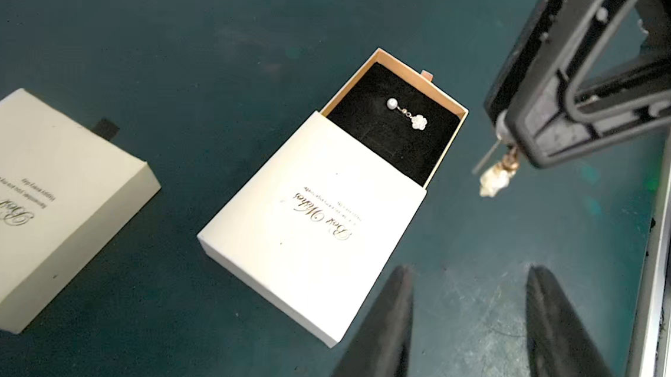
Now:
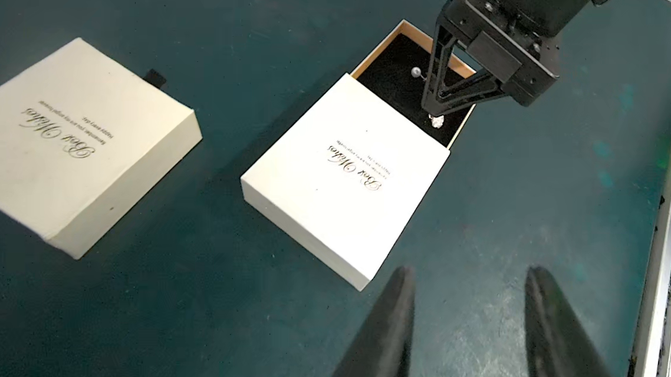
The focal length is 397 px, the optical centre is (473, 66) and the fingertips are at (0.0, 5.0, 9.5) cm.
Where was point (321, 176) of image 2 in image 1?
[286, 228]
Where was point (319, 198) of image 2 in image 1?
[284, 252]
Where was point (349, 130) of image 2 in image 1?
[318, 174]
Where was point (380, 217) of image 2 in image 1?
[350, 269]
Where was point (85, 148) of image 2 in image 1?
[23, 214]
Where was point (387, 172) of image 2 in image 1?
[358, 219]
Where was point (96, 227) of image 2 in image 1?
[38, 298]
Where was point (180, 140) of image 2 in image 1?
[133, 195]
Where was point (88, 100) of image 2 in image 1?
[28, 158]
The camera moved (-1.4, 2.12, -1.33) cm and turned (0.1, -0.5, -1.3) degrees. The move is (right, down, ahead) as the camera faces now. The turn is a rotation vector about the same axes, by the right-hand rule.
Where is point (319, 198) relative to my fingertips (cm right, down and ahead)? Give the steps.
Same point in image 1: (284, 252)
Lens distortion: small
With the camera's turn undone = (284, 252) rotated by (-0.1, 0.5, 1.3) degrees = (284, 248)
Parallax in y = 248 - 198 = 50 px
Pixels from centre = 248 - 66 = 182 px
Depth = (focal length · move down - pixels from centre · move ahead) / parallax = (397 · 2.12 - 182 · (-1.33)) / 50 = (841.64 - (-242.06)) / 50 = 1083.7 / 50 = 21.7 cm
Right of the camera ≈ -8.3 cm
Down from the camera ≈ 6.7 cm
From the fingertips = (right, down, depth) - fingertips = (-8.3, 6.7, 21.7) - (0.0, 5.0, 9.5) = (-8.3, 1.7, 12.2) cm
Between the fingers? no
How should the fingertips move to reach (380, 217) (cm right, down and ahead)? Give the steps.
Same point in image 1: (350, 269)
Lens distortion: small
With the camera's turn undone = (350, 269) rotated by (-0.1, 0.5, 1.3) degrees = (349, 267)
Parallax in y = 267 - 217 = 50 px
Pixels from centre = 267 - 66 = 201 px
Depth = (focal length · move down - pixels from centre · move ahead) / parallax = (397 · 2.12 - 201 · (-1.33)) / 50 = (841.64 - (-267.33)) / 50 = 1108.97 / 50 = 22.2 cm
Right of the camera ≈ -5.2 cm
Down from the camera ≈ 7.9 cm
From the fingertips = (right, down, depth) - fingertips = (-5.2, 7.9, 22.2) - (0.0, 5.0, 9.5) = (-5.2, 2.9, 12.7) cm
Between the fingers? no
